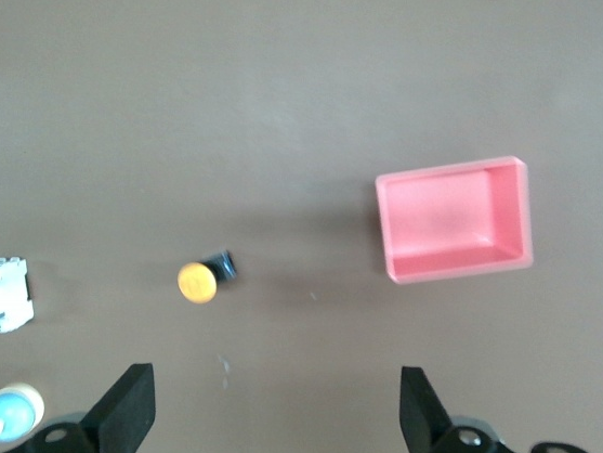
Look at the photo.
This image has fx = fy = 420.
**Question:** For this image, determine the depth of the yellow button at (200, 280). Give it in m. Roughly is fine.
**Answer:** 0.45 meters

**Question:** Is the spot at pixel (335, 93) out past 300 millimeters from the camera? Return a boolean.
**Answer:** true

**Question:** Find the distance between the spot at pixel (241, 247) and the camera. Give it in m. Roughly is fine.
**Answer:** 0.51 meters

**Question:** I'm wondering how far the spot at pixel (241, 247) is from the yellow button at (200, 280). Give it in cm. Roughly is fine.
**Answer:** 8 centimeters

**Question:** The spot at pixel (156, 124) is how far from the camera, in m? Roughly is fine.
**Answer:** 0.49 meters

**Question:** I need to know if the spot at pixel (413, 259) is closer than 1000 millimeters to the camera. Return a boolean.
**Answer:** true

